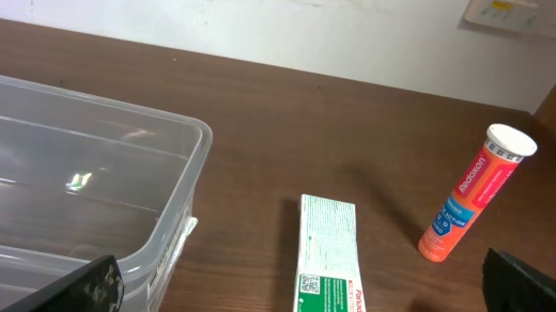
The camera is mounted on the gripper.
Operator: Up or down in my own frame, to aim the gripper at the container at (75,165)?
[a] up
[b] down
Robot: b
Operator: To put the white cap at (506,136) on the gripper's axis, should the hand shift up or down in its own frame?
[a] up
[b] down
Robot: b
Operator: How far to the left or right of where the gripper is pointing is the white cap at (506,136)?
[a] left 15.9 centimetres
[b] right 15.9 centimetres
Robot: b
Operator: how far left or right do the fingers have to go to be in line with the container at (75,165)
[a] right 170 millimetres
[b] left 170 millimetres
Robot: b
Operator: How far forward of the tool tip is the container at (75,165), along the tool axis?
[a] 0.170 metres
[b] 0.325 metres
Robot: a
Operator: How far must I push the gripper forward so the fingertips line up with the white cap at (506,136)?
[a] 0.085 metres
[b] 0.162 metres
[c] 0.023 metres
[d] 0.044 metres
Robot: b
